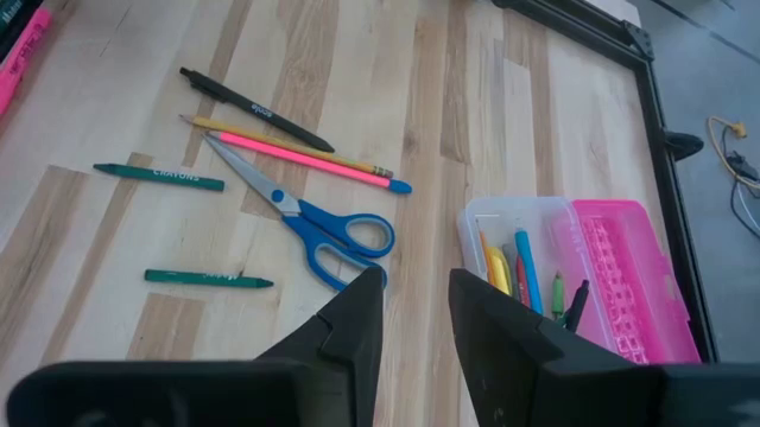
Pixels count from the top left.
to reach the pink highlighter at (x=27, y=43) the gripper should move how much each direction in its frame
0.275 m to the left, 0.075 m up, 0.218 m forward.

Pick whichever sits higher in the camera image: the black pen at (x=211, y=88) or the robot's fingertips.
The black pen at (x=211, y=88).

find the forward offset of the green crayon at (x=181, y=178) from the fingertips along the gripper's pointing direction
0.191 m.

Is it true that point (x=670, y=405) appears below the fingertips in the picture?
Yes.

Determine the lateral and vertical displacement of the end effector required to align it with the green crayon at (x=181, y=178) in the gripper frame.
0.164 m to the left, 0.022 m down.

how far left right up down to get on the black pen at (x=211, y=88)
0.155 m to the left, 0.042 m up.

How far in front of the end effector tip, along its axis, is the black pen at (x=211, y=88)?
0.249 m.

